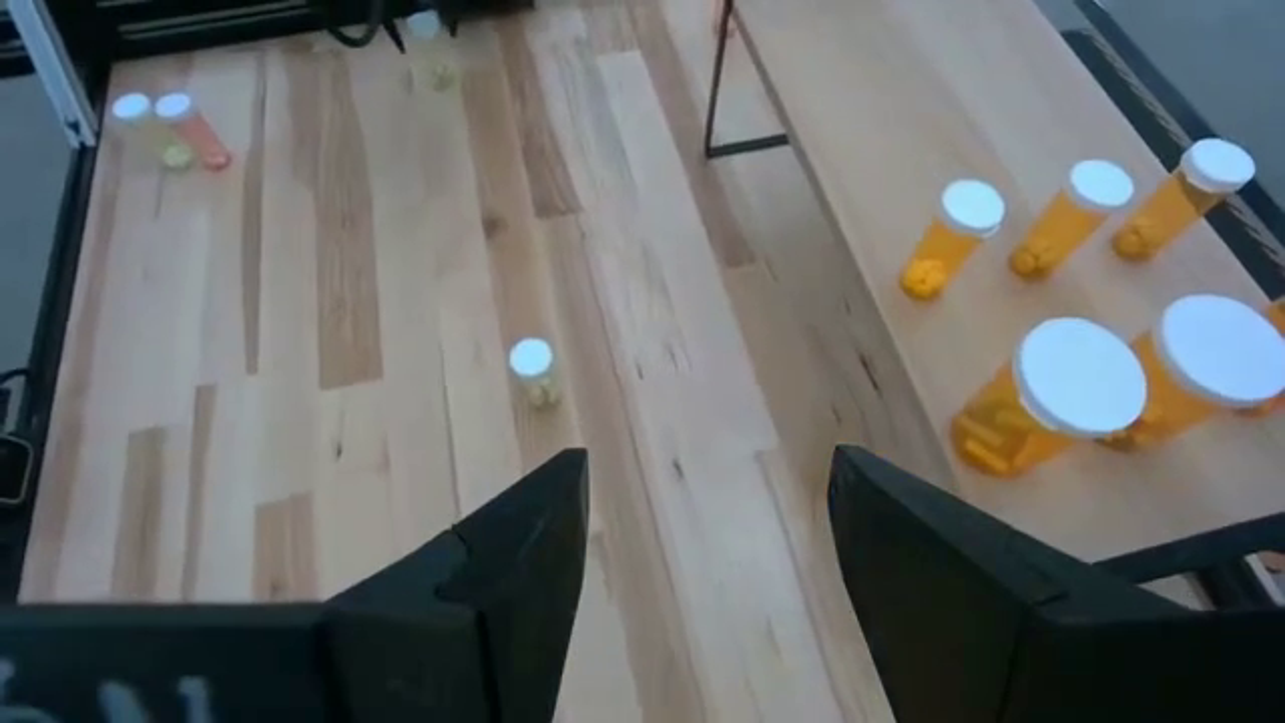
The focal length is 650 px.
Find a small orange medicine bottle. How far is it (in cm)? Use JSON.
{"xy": [1065, 394], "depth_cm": 22.9}
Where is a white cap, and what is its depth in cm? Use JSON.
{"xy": [1219, 344], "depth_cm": 24.0}
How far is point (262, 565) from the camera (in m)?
0.411
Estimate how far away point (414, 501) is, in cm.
42.9
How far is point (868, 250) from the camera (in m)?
0.340
